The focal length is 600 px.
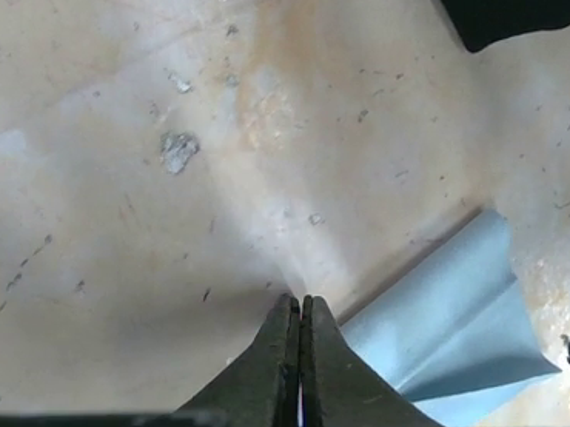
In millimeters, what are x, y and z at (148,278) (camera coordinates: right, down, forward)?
(-31, 15, 136)

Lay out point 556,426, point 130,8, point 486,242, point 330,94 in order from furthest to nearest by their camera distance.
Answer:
point 556,426 > point 486,242 > point 330,94 > point 130,8

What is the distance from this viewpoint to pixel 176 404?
144 millimetres

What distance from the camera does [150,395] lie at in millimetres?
140

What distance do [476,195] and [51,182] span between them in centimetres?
11.3

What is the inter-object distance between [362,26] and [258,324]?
0.254ft

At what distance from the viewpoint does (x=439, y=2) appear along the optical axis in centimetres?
15.6

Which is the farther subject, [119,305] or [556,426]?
[556,426]

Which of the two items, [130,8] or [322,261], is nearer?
[130,8]

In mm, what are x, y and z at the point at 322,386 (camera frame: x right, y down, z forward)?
(6, 26, 90)

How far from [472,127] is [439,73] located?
1.9 centimetres

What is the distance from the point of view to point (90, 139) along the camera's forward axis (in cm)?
12.6

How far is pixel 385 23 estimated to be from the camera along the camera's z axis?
150 millimetres

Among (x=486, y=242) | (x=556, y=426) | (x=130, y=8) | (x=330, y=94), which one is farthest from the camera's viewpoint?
(x=556, y=426)

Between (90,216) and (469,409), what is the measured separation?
12.6cm

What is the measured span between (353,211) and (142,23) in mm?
68

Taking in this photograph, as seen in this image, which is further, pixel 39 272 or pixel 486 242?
pixel 486 242

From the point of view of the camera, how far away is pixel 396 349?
166mm

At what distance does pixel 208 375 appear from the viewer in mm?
146

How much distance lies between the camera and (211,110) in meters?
0.136

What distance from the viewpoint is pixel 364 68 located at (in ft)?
0.492

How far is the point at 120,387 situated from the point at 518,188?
12.4 cm

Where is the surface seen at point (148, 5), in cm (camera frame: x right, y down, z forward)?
(-2.8, -4.3, 12.6)
